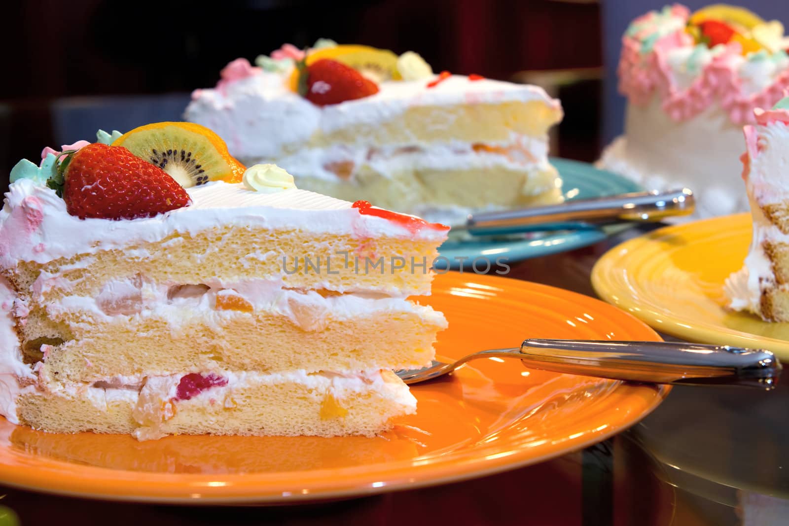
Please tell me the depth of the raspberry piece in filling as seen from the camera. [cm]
36.5 cm
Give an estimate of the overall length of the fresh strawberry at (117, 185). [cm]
4.0 cm
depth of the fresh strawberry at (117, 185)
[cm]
34.4 cm
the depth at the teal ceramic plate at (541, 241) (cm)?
49.7 cm
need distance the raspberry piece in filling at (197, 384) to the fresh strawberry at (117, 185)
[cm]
6.6 cm
